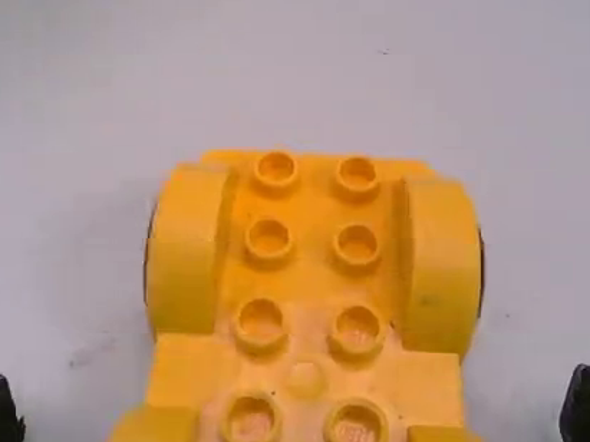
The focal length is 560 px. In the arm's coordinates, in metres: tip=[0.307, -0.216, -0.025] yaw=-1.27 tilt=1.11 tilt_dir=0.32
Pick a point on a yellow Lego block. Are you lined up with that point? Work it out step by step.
Yellow Lego block: pixel (313, 281)
Spot straight below the gripper: (289, 401)
Offset right in the picture ≈ 0.005 m
Offset up in the picture ≈ 0.019 m
Picture right, in the arm's axes = (cos(yaw), sin(yaw)) = (cos(-1.27), sin(-1.27)) = (0.296, -0.955)
Picture up, in the arm's axes = (-sin(yaw), cos(yaw)) = (0.955, 0.296)
Move = offset right * picture right + offset up * picture up = 0.005 * (0.296, -0.955) + 0.019 * (0.955, 0.296) = (0.020, 0.001) m
Target = tip + move = (0.307, -0.216) + (0.020, 0.001) = (0.327, -0.215) m
Length of the move = sqrt(0.020^2 + 0.001^2) = 0.02002 m
Lined up (within 0.02 m)? 0.02002 >= 0.02, so no
